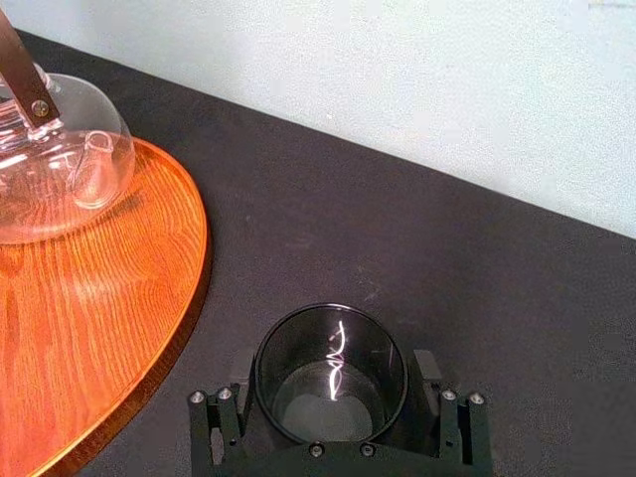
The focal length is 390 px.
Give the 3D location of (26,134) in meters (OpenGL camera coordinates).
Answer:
(-0.182, 0.068, -0.240)

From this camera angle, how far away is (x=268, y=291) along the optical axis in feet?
0.868

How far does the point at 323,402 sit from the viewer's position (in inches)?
8.10

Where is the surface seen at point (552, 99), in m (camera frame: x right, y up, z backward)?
(0.161, 0.100, -0.269)

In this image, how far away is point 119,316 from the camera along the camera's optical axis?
0.247 m

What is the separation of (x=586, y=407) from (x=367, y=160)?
0.244 meters

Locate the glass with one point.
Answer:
(330,382)

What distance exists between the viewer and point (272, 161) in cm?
35.8

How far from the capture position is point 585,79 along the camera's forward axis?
0.824 feet

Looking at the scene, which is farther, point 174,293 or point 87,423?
point 174,293

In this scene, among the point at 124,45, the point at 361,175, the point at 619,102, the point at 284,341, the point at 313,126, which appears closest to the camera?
the point at 284,341

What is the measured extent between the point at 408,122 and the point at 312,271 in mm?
162

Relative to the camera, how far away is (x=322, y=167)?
352 mm

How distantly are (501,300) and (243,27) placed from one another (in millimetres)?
323

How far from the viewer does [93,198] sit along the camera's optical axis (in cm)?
27.0

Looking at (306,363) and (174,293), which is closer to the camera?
(306,363)

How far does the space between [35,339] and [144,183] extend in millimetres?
148

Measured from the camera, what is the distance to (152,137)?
1.260 ft
